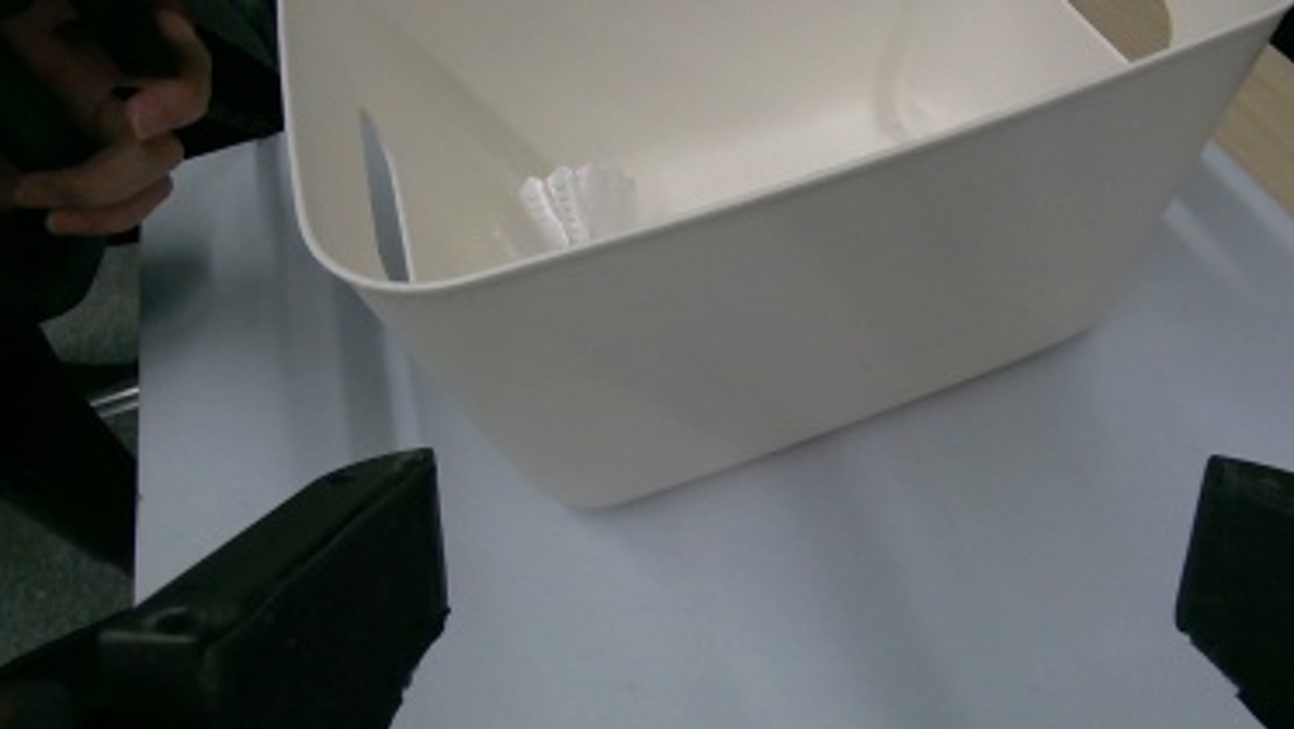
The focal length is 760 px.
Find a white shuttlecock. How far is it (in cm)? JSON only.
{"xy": [581, 203], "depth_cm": 34.5}
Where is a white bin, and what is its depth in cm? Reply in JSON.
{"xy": [907, 164], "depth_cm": 16.9}
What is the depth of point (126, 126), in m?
0.27
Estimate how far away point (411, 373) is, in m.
0.33
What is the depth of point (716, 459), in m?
0.27
